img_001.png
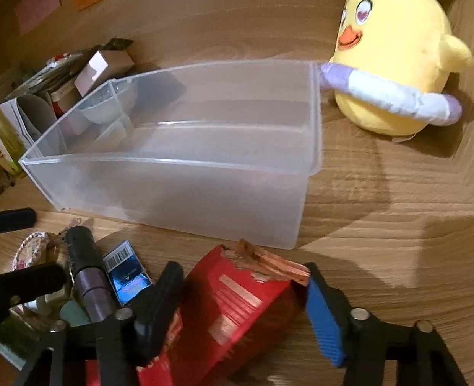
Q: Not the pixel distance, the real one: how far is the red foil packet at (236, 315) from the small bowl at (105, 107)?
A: about 29.2 cm
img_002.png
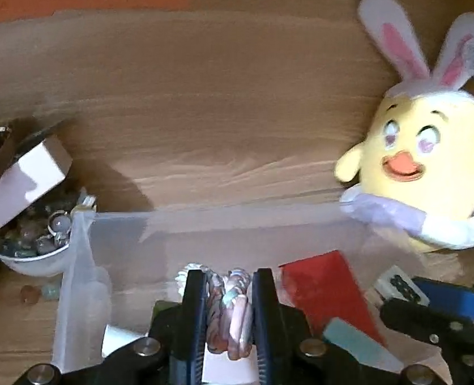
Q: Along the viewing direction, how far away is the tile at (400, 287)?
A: about 18.3 cm
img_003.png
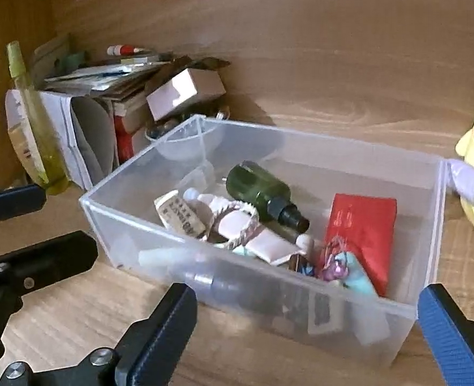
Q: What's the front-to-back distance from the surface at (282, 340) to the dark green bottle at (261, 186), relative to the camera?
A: about 8.1 cm
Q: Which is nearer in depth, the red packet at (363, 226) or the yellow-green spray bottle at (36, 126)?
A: the red packet
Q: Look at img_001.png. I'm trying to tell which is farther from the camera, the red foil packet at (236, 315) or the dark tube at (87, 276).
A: the dark tube
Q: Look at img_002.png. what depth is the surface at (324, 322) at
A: about 25.1 cm
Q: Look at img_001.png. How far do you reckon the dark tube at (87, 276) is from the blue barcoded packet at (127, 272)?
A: about 2.9 cm
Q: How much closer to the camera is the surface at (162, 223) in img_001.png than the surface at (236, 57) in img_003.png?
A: 22.9 cm
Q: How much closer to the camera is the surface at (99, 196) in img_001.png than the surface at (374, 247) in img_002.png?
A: 14.5 cm
